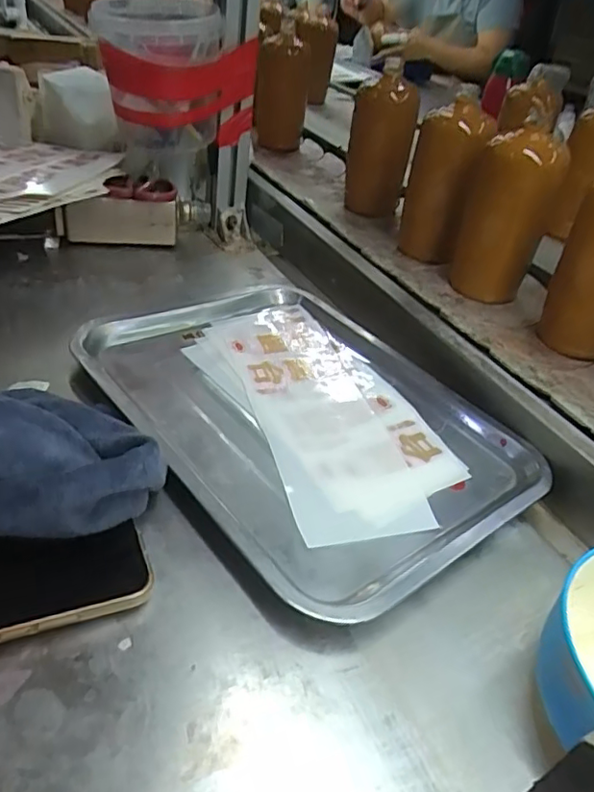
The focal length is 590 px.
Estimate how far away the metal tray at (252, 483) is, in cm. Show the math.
Edges: (112, 318), (371, 621)
Real size ≈ 32.7 cm
Apparent size = √((371 - 112)² + (621 - 318)²) = 399 px
Distance from the camera = focal length · real size / apparent size = 590 · 32.7 / 399 = 48.4 cm
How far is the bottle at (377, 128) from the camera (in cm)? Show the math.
Edges: (394, 57), (369, 218)
Real size ≈ 22.9 cm
Apparent size = √((394 - 369)² + (218 - 57)²) = 163 px
Distance from the camera = focal length · real size / apparent size = 590 · 22.9 / 163 = 82.9 cm
